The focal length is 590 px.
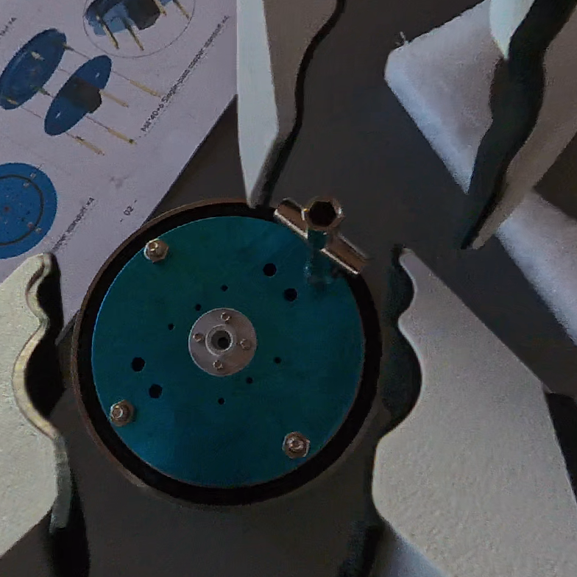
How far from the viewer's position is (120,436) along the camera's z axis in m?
0.17

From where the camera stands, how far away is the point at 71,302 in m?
0.20

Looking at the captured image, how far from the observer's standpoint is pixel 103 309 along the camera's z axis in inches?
6.98

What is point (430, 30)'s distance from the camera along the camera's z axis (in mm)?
230

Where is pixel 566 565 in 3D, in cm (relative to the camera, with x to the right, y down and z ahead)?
(3.0, 3.1, 6.9)

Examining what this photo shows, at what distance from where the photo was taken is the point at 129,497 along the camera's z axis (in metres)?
0.18

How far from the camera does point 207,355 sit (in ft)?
0.55

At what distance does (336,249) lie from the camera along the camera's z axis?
15.0 cm

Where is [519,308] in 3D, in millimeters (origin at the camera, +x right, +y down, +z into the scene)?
(71, 7, 199)

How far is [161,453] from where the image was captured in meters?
0.16

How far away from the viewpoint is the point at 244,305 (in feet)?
0.58
